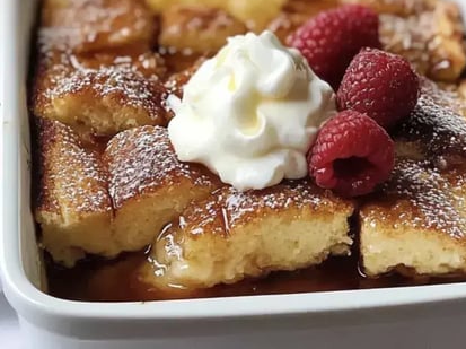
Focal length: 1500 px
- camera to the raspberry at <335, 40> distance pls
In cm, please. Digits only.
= 46.0
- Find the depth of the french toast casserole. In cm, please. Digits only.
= 41.9
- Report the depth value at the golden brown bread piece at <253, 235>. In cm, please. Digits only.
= 41.8
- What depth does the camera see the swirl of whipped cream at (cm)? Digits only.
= 42.9
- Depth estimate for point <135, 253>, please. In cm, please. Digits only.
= 43.2
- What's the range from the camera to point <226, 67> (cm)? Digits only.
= 43.7
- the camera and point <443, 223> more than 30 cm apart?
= Yep.
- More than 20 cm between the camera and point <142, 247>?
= Yep.
